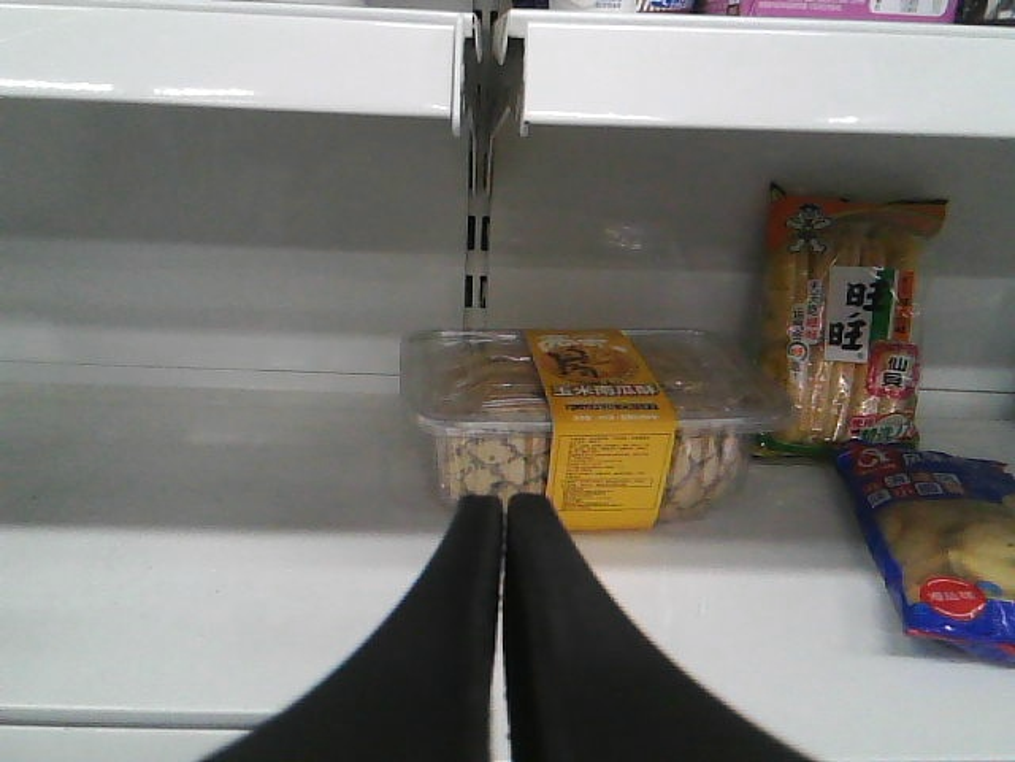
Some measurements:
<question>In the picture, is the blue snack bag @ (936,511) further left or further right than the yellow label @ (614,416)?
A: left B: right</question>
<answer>B</answer>
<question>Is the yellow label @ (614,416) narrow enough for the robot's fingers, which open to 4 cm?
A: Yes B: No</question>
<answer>B</answer>
